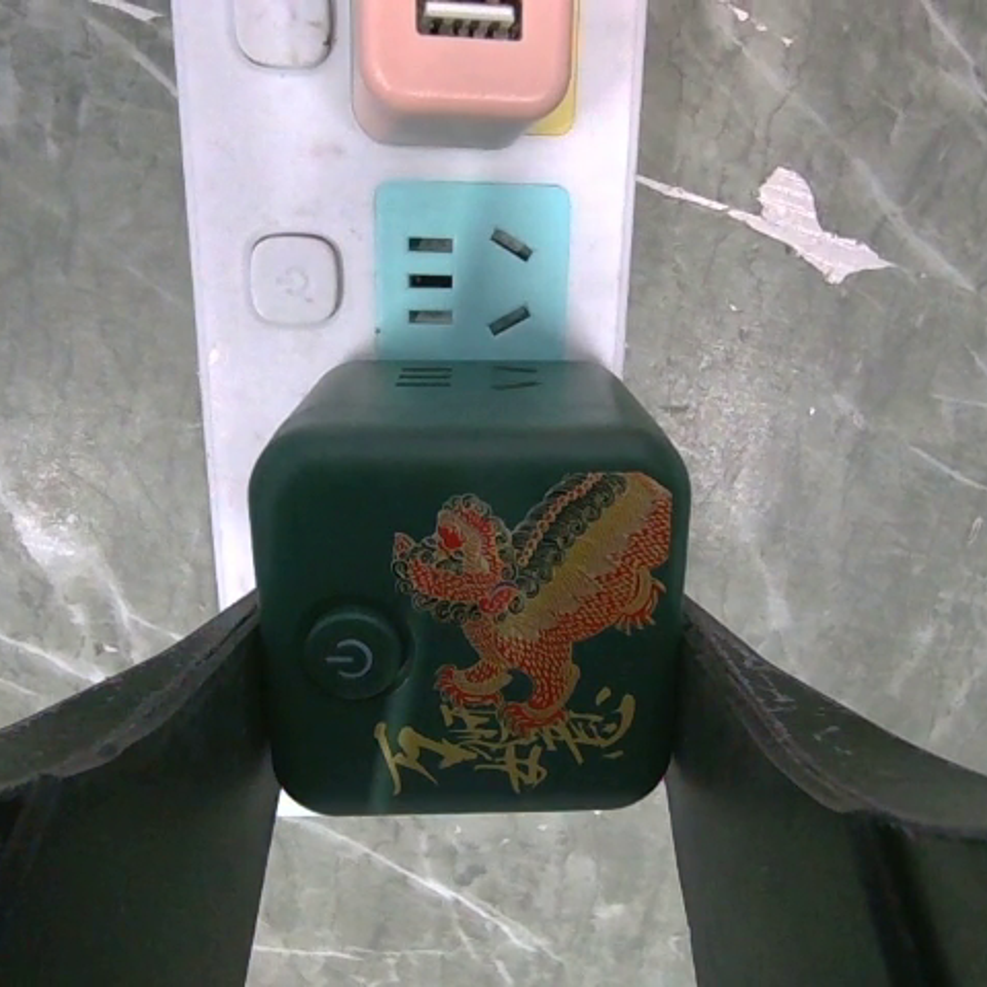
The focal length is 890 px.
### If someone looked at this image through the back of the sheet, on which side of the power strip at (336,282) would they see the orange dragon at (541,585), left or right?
left

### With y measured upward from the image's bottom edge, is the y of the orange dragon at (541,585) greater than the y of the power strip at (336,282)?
no

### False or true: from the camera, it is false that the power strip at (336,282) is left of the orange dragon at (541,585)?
false

